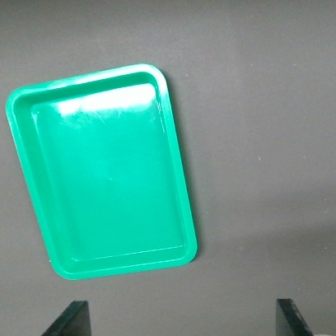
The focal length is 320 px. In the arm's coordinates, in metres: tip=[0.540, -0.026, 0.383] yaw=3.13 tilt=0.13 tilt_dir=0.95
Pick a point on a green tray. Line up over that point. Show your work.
Green tray: pixel (103, 173)
Spot straight below the gripper: (215, 192)
Offset right in the picture ≈ -0.191 m
Offset up in the picture ≈ 0.035 m
Picture right, in the arm's axes = (cos(yaw), sin(yaw)) = (cos(3.13), sin(3.13)) = (-1.000, 0.012)
Picture up, in the arm's axes = (-sin(yaw), cos(yaw)) = (-0.012, -1.000)
Move = offset right × picture right + offset up × picture up = -0.191 × (-1.000, 0.012) + 0.035 × (-0.012, -1.000) = (0.191, -0.037) m
Goal = tip + move = (0.540, -0.026) + (0.191, -0.037) = (0.731, -0.063) m
Length of the move = √(0.191² + (-0.037)²) = 0.195 m
Already lined up (within 0.02 m)? 0.195 ≥ 0.02, so no
